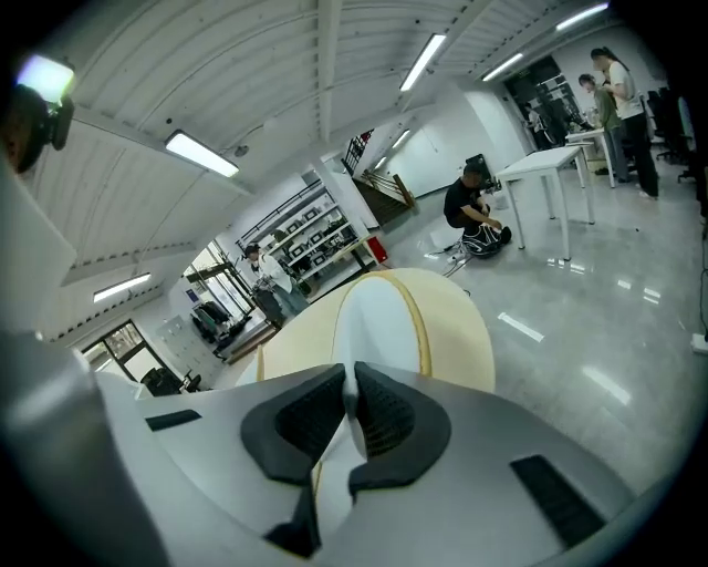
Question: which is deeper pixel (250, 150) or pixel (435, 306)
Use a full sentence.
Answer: Of the two, pixel (250, 150) and pixel (435, 306), the farther is pixel (250, 150).

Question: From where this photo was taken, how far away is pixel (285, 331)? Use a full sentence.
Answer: The distance from the camera to pixel (285, 331) is 0.89 metres.

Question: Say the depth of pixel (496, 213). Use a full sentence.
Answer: Measured from the camera, pixel (496, 213) is 2.23 metres away.

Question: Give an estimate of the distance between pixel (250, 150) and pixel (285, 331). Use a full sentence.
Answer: The Euclidean distance from pixel (250, 150) to pixel (285, 331) measures 2.97 metres.

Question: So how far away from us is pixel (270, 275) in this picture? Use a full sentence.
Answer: The range from the camera to pixel (270, 275) is 2.27 metres.

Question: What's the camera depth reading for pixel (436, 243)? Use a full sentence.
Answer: The camera is separated from pixel (436, 243) by 2.65 metres.

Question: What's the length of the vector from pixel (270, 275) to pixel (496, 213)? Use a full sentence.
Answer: Measured in 3D, the distance from pixel (270, 275) to pixel (496, 213) is 3.80 metres.

